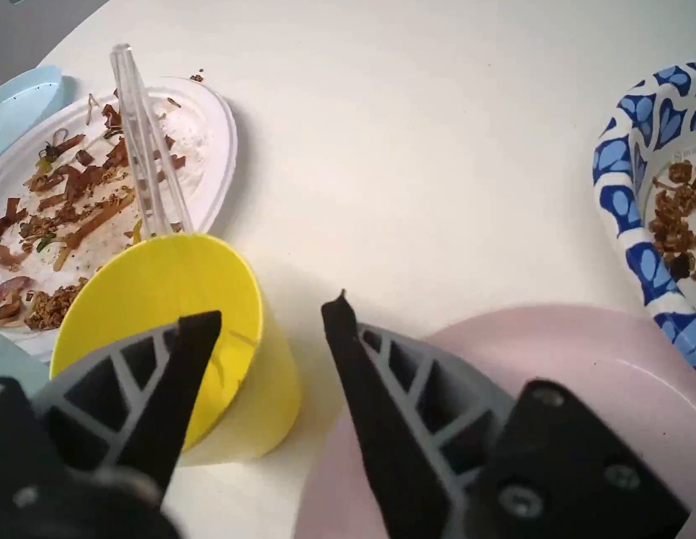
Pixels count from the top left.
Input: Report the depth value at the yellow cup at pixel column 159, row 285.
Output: The yellow cup at pixel column 159, row 285 sits about 5.9 inches away.
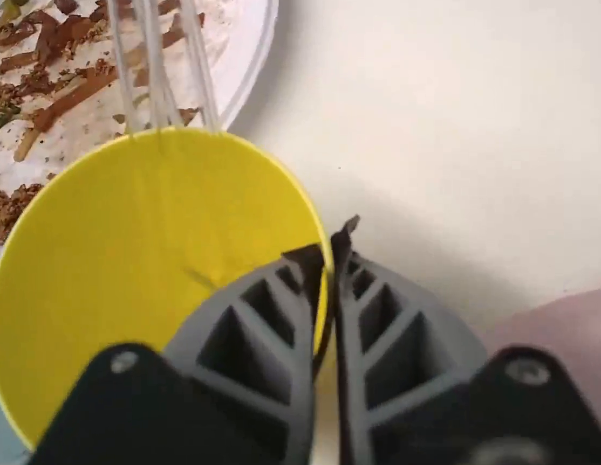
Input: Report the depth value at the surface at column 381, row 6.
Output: The surface at column 381, row 6 sits about 9.3 inches away.
